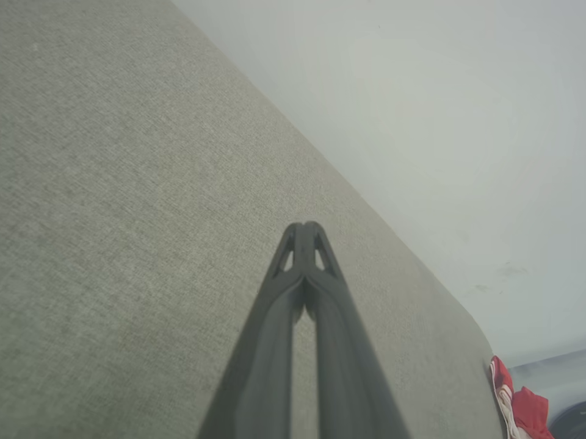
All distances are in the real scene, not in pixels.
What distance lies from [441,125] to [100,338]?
62.6cm

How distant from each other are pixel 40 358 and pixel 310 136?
581 millimetres

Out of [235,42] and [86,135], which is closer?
[86,135]

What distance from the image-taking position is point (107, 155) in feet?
0.64

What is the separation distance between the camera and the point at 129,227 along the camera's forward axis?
18.5cm

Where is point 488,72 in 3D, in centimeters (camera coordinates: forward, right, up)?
(49.6, 35.3, 26.7)

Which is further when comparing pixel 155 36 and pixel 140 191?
pixel 155 36

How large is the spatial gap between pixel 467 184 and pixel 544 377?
920mm

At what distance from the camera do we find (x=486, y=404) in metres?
0.43

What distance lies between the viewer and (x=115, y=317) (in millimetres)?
160

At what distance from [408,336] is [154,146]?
336mm

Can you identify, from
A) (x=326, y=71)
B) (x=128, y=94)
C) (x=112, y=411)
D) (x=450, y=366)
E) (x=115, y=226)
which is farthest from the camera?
(x=326, y=71)

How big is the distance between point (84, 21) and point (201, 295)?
0.24 metres

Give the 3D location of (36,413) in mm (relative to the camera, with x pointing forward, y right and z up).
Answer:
(128, -108, -82)

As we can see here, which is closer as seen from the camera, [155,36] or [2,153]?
[2,153]

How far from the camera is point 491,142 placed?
0.57 m

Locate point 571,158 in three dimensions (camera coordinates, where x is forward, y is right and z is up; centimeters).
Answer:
(55.6, 58.0, 12.6)

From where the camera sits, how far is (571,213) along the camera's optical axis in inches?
24.78

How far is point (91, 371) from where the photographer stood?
146mm

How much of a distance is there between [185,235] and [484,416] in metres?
0.49

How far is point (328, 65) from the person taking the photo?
0.55 m

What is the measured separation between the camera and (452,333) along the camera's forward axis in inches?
18.31

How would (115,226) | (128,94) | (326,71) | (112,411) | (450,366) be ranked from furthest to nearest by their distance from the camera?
(326,71), (450,366), (128,94), (115,226), (112,411)
